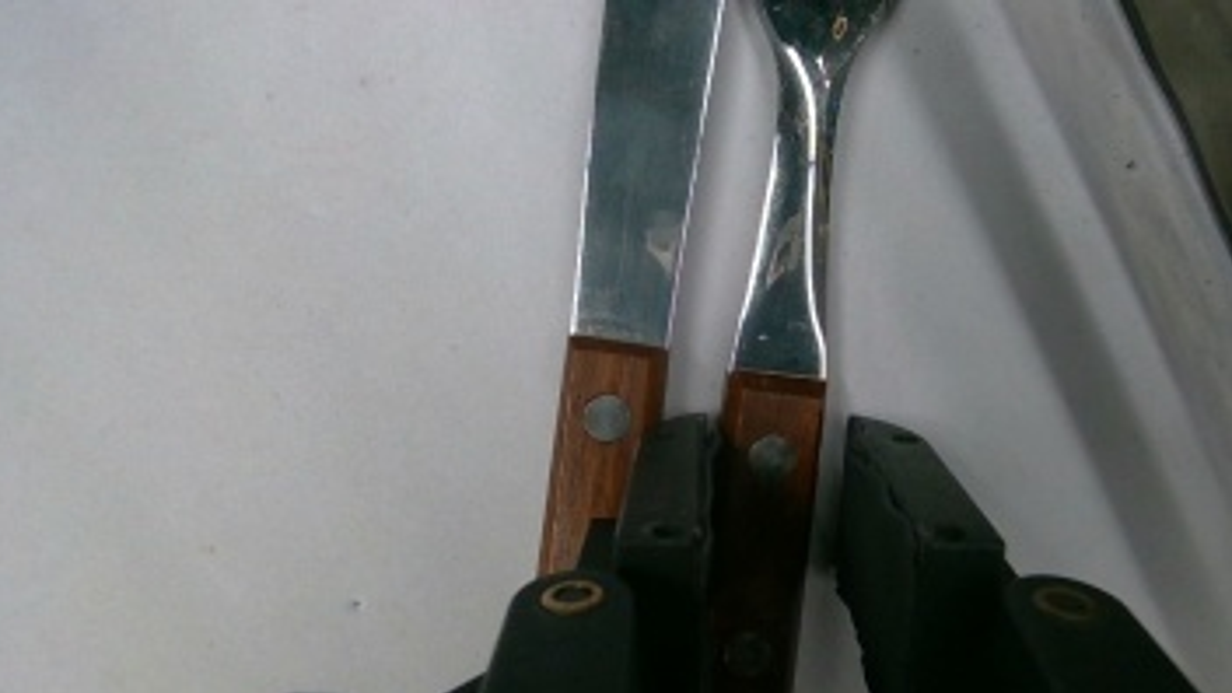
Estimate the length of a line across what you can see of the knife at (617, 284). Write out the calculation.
Actual span ≈ 1.2 cm
Endpoints: (579, 279), (672, 292)
Apparent span = sqrt((672 - 579)^2 + (292 - 279)^2) = 94 px
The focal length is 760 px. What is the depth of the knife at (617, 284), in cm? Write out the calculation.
Depth = focal length * actual span / apparent span = 760 * 1.2 / 94 = 9.7 cm
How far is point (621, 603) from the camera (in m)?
0.065
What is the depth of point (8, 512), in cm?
10.4
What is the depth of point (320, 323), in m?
0.102
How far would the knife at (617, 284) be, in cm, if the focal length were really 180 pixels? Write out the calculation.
Depth = focal length * actual span / apparent span = 180 * 1.2 / 94 = 2.3 cm
